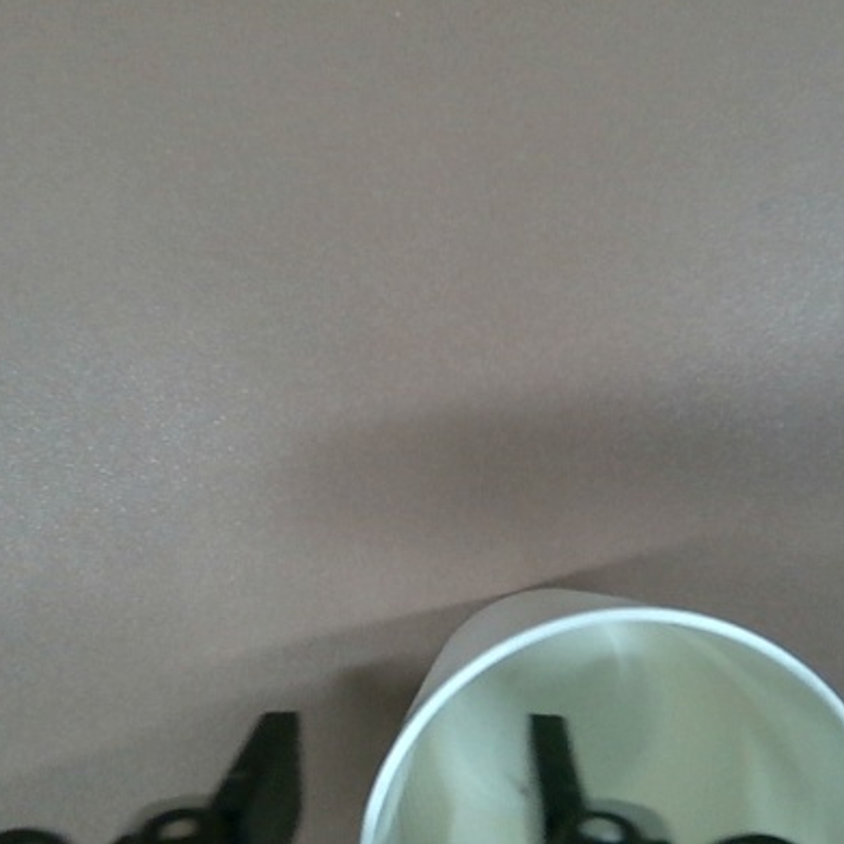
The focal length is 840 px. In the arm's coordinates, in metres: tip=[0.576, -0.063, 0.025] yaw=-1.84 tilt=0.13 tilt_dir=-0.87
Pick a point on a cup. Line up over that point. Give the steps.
Cup: at (717, 745)
Where the gripper would land: (409, 789)
Offset right in the image ≈ 0.064 m
Offset up in the image ≈ 0.004 m
Image right, in the arm's axes = (cos(yaw), sin(yaw)) = (cos(-1.84), sin(-1.84)) = (-0.266, -0.964)
Image up, in the arm's axes = (-sin(yaw), cos(yaw)) = (0.964, -0.266)
Move = offset right × image right + offset up × image up = 0.064 × (-0.266, -0.964) + 0.004 × (0.964, -0.266) = (-0.013, -0.063) m
Goal = tip + move = (0.576, -0.063) + (-0.013, -0.063) = (0.563, -0.126) m
Length of the move = √((-0.013)² + (-0.063)²) = 0.064 m
Lined up already (within 0.02 m)? 0.064 ≥ 0.02, so no
